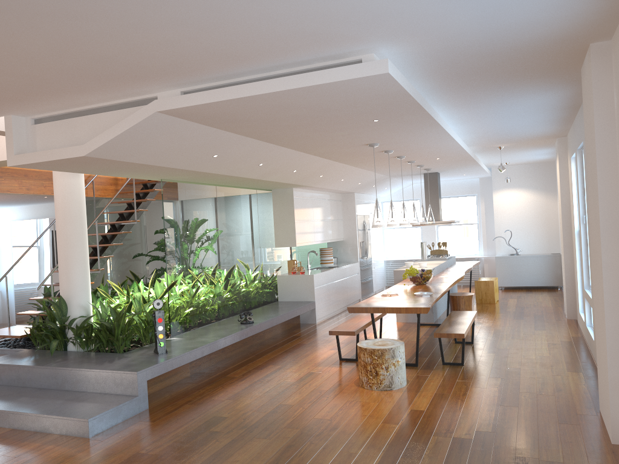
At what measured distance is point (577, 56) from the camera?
12.7 ft

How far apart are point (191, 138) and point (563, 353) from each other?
466 centimetres

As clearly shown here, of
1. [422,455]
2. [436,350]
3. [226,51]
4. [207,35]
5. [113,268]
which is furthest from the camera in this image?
[113,268]

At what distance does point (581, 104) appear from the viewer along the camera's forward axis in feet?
18.5

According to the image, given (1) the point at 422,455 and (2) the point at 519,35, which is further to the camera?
(1) the point at 422,455

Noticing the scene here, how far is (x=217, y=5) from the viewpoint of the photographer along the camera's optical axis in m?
2.66

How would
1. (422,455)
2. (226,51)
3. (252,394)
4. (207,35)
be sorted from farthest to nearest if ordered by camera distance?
(252,394) > (422,455) > (226,51) > (207,35)

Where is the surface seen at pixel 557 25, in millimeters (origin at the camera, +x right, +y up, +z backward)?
(1493, 1242, -3226)

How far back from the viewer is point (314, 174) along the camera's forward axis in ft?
26.5

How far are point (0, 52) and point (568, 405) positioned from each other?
4.82 meters

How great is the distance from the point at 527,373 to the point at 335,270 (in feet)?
15.8

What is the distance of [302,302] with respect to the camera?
8791 mm

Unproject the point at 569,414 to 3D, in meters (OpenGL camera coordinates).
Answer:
(2.04, -1.43, -4.19)

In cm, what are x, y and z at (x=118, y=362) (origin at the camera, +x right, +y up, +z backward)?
(-187, -128, -524)

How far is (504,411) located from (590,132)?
227cm

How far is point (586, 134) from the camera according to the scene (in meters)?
4.11

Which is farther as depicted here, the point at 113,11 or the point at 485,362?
the point at 485,362

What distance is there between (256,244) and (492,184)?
621 cm

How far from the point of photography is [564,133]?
25.0ft

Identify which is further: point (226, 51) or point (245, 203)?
point (245, 203)

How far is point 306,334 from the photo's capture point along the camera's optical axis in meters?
7.99

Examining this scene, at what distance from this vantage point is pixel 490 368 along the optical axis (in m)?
5.60

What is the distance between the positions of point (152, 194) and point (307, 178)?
8.75ft
